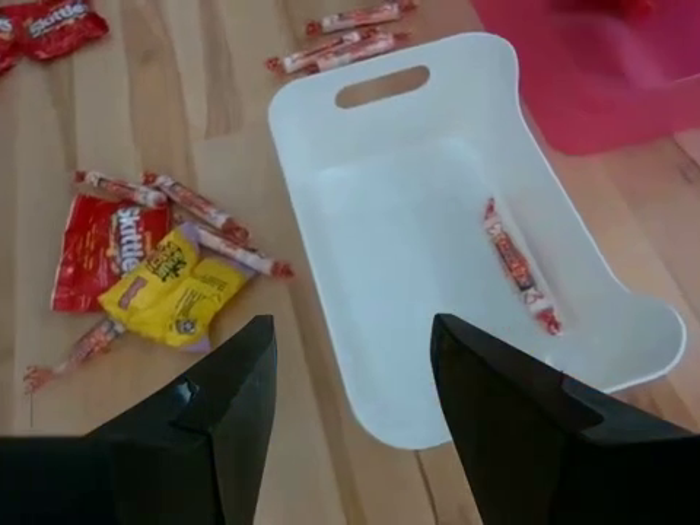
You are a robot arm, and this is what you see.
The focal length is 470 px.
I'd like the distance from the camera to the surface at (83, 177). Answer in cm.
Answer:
32.6 cm.
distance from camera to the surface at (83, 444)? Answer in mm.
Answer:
34 mm.
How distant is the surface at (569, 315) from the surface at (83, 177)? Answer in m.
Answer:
0.327 m.
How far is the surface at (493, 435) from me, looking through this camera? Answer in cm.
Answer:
8.0 cm.
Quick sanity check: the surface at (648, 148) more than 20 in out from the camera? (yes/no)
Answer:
No.
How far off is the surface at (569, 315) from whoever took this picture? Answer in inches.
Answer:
10.4 in.
